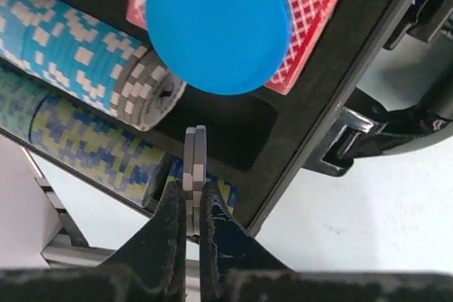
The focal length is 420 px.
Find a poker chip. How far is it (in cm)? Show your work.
Location: (42, 35)
Endpoints: (20, 68), (56, 0)
Span in pixels = √((56 - 20)² + (68 - 0)²) = 77 px
Physical span ≈ 3.3 cm
Distance = focal length · physical span / span in pixels = 420 · 3.3 / 77 = 18.0 cm
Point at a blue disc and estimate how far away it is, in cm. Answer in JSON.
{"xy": [219, 16], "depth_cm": 13.3}
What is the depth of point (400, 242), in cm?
24.4
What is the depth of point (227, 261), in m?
0.08
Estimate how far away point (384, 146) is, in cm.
17.4
